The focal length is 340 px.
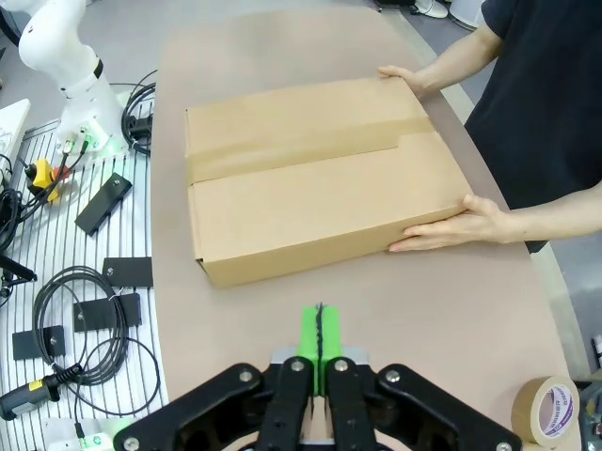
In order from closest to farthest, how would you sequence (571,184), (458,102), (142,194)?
(571,184)
(142,194)
(458,102)

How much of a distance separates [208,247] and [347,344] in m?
0.22

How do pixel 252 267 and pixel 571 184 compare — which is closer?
pixel 252 267

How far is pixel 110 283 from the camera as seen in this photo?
0.57 meters

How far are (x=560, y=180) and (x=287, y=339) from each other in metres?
0.53

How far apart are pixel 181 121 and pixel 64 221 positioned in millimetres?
373

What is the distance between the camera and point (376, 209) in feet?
1.27

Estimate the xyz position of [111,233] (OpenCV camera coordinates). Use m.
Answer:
(-0.400, 0.000, 0.632)

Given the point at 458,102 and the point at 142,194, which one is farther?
the point at 458,102

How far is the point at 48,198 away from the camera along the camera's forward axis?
647 mm

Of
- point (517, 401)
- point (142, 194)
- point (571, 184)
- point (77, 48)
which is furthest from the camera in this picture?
point (142, 194)

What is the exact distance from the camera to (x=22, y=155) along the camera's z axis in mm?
715

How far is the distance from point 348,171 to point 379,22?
0.61 meters

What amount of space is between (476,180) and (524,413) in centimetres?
39.7

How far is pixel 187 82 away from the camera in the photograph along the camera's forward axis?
0.62 m

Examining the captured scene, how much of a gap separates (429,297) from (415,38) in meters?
2.49

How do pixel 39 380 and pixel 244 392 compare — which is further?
pixel 39 380

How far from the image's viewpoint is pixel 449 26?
2.36 meters

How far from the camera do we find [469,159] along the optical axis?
56.1cm

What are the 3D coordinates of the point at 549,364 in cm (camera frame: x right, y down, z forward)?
(39.6, 20.8, 40.0)

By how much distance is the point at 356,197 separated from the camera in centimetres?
39.4

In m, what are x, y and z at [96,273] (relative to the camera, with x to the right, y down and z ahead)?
(-0.395, 0.079, 0.563)

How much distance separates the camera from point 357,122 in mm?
446
